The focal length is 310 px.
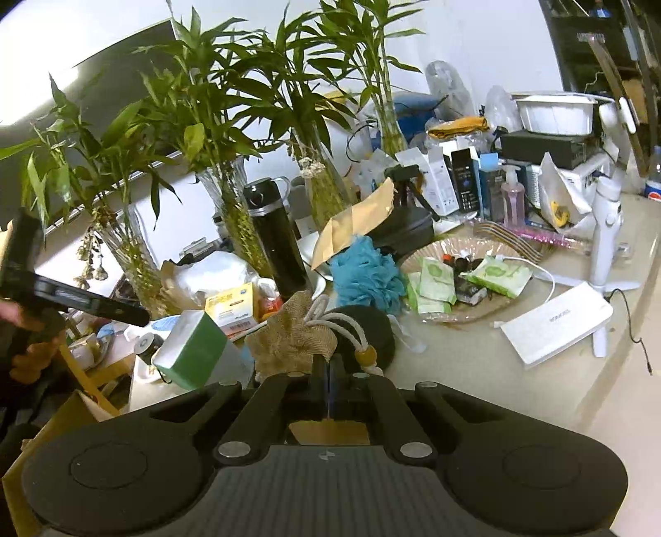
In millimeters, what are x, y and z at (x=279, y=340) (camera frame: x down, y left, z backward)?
(26, 23, -150)

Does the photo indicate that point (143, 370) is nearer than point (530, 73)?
Yes

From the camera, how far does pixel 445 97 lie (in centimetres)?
103.5

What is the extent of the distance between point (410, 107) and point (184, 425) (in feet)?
4.237

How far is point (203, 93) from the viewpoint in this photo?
1.553ft

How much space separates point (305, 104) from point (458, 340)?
0.569 metres

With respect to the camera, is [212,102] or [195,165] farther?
[195,165]

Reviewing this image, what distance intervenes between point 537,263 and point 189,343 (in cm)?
55.5

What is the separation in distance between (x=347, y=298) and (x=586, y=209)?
0.456 m

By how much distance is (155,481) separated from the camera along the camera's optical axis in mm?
42

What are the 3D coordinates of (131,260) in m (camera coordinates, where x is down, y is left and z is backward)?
(-0.057, 0.421, -0.574)

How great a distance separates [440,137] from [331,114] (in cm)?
34.3

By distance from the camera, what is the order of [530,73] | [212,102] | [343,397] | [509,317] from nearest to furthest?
[343,397], [509,317], [212,102], [530,73]

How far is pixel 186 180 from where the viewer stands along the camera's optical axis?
1040 millimetres

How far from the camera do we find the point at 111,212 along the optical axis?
47.7cm

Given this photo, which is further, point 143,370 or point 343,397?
point 143,370

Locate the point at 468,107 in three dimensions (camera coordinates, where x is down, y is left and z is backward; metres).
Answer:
(-0.834, -0.657, -1.156)

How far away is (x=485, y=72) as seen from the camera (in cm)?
98.8

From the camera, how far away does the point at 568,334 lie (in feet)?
0.966

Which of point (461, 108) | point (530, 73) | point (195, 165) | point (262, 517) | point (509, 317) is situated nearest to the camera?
point (262, 517)

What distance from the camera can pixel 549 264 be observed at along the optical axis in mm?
440

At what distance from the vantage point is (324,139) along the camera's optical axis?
0.740 metres

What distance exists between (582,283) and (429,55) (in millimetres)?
1405
